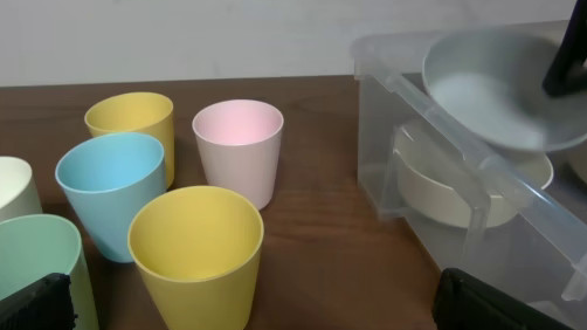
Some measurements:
Am I, at my fingertips, closer than 30 centimetres to the green cup at pixel (28, 248)? Reply YES or NO.
=> YES
What is the depth value of the yellow cup at pixel (198, 227)? Roughly is fine. Answer in a sentence.
=> I'd estimate 25 centimetres.
Tell the distance of the fingers tips to the container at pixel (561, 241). Roughly is fine. Tell me briefly.
=> 13 centimetres away.
